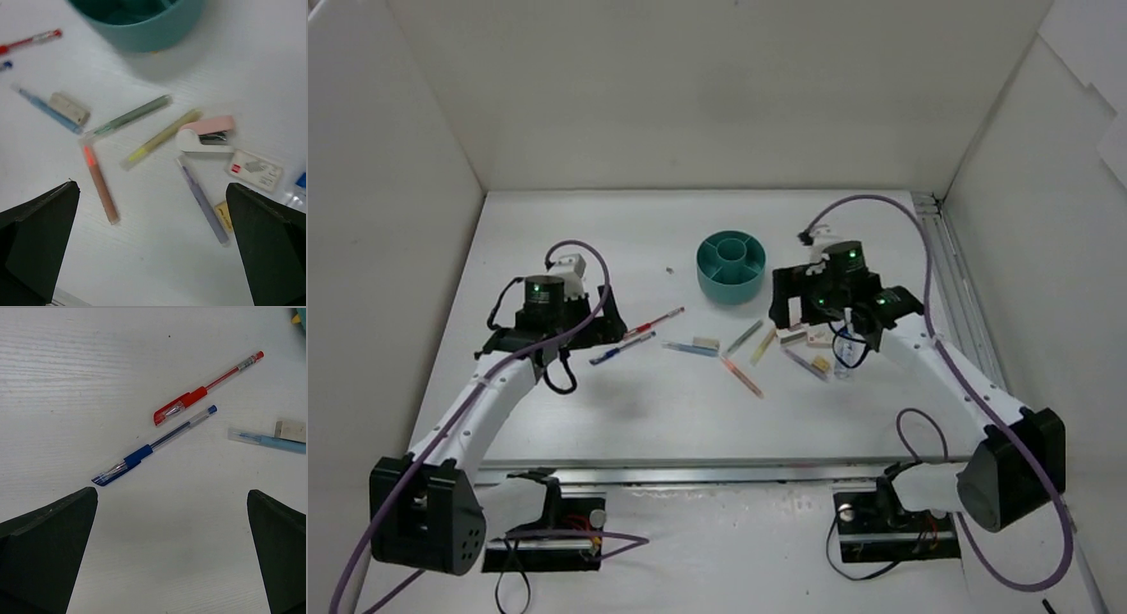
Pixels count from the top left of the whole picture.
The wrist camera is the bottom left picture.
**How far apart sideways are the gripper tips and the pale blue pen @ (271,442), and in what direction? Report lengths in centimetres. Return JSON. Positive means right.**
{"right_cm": 11.3}

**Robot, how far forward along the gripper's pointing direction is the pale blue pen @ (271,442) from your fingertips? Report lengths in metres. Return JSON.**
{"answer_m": 0.124}

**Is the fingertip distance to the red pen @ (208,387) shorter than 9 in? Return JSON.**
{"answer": true}

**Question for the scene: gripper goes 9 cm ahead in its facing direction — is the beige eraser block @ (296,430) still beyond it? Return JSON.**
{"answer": true}

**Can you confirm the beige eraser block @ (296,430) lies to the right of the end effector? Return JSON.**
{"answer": true}

